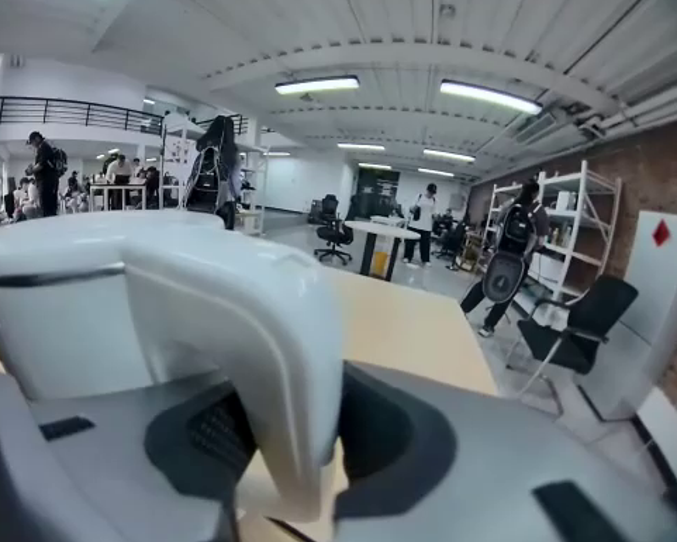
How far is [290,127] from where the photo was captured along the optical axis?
4.65 meters

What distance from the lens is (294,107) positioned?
360.6 centimetres

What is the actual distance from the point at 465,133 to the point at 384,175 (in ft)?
7.11

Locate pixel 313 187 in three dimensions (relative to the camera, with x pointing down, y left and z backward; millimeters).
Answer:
(-2193, 632, -5323)

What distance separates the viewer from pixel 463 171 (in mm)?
4979

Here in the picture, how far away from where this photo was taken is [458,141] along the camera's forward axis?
170.00 inches

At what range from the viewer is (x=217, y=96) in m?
2.66

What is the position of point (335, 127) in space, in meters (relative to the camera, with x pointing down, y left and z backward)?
(-3.484, -0.027, -4.551)

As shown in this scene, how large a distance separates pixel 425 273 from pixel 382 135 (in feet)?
11.89

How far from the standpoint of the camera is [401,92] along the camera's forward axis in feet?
8.89

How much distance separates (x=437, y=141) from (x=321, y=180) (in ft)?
10.23

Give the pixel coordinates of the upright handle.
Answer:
(273, 344)

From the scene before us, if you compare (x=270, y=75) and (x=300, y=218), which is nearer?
(x=270, y=75)

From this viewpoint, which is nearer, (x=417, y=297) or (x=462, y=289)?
(x=417, y=297)

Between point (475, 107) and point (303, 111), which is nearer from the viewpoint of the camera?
point (475, 107)

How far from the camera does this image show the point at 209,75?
2.13 m

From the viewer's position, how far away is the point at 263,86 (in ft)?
8.86

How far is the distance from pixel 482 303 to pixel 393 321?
2954mm
